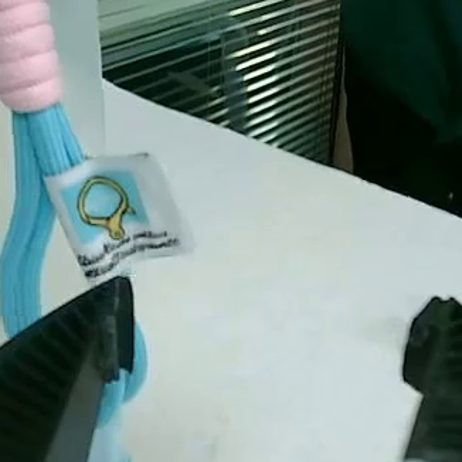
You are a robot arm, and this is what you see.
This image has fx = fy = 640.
- To push the small paper tag at (119, 216) away from the pink bead at (14, 33), should I put my hand on the right or left side of the small paper tag at (119, 216), as seen from the camera?
- left
- Suppose you tipped the photo onto its side so its top edge faced right. Which of the pink bead at (14, 33) or the small paper tag at (119, 216) would sit nearer the right edge?
- the pink bead
- Once the photo is flipped top to bottom, which side of the frame holds the small paper tag at (119, 216), left or right?
- left
